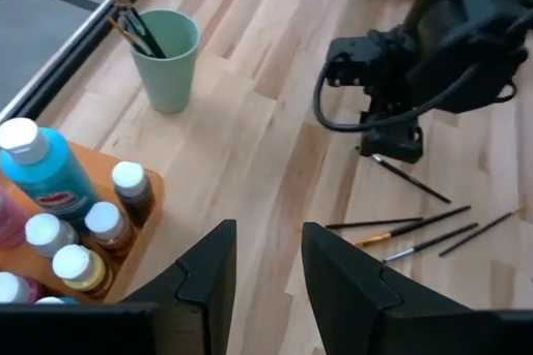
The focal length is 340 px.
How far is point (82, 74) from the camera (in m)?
0.462
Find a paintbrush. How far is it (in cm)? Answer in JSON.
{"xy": [412, 227], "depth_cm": 41.0}
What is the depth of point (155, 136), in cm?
43.1
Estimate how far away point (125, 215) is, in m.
0.304
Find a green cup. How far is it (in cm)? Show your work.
Pixel: (166, 72)
Edge pixels: (133, 56), (194, 66)
Size in the image = sqrt((194 - 133)**2 + (66 - 56)**2) = 62 px
Actual size ~ 6.7 cm
Depth = focal length * actual size / size in the image = 340 * 6.7 / 62 = 36.7 cm
